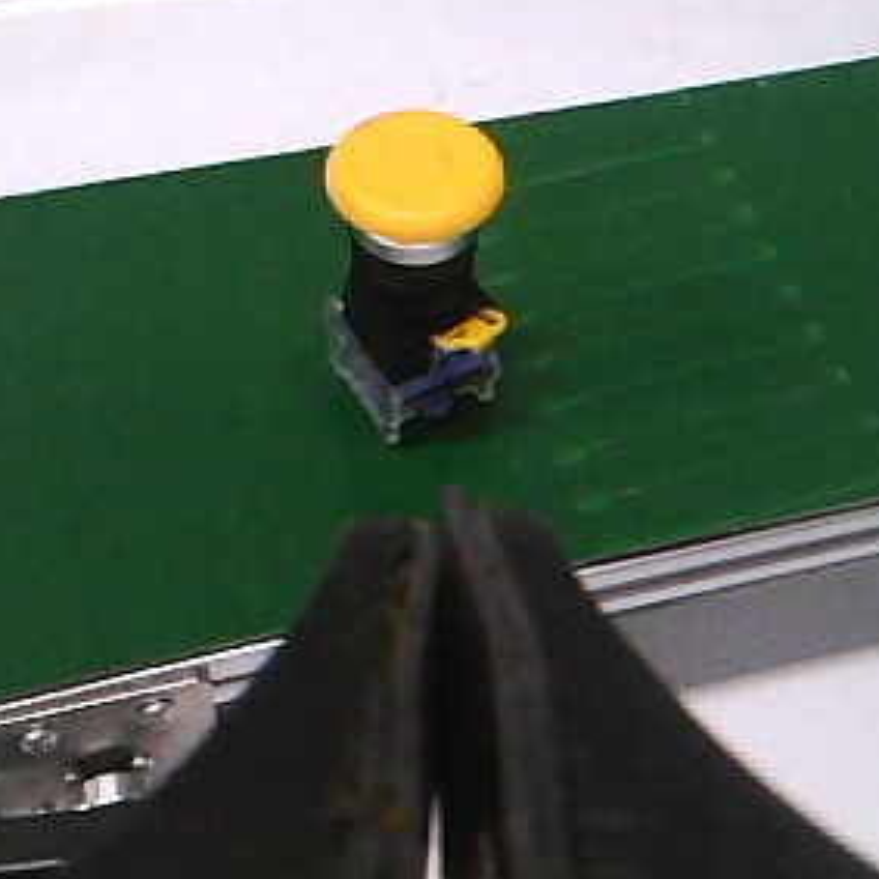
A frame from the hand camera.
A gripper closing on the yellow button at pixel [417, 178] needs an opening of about 1.4 inches.
